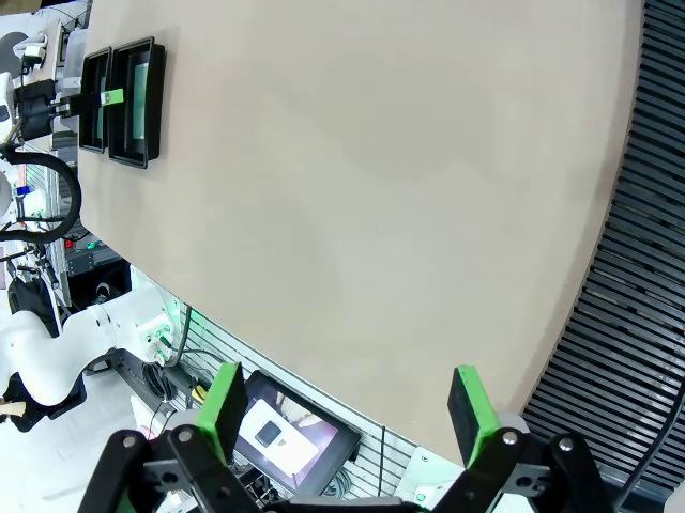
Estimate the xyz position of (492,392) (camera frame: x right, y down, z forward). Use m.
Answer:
(0.133, 0.111, 0.308)

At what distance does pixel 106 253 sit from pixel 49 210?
410mm

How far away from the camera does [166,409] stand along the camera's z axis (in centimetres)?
100.9

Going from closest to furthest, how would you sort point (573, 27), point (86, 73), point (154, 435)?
point (573, 27) < point (86, 73) < point (154, 435)

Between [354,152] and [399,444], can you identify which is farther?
[399,444]

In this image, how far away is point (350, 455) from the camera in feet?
2.088

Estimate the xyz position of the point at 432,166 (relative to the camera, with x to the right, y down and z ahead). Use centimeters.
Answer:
(7.2, -8.0, 29.0)

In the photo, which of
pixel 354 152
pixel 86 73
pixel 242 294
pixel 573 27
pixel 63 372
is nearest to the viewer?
pixel 573 27

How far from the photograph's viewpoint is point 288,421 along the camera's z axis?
632mm

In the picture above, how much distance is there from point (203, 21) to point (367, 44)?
9.68 inches

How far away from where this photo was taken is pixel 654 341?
0.659ft

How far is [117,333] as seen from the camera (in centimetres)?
74.5

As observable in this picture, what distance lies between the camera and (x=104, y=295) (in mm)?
2298

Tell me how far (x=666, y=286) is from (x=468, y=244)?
0.518 ft

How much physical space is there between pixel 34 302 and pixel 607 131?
211.5 cm

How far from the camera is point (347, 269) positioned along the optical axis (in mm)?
362

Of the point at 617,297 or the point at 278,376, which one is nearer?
the point at 617,297

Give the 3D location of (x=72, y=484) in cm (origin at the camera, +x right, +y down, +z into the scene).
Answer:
(-198.2, 160.5, 197.7)

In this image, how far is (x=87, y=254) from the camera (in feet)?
5.286

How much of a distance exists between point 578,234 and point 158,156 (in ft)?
1.724

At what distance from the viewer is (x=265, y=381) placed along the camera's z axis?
692mm

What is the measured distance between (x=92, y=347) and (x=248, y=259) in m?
0.533

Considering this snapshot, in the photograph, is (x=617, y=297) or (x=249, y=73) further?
(x=249, y=73)
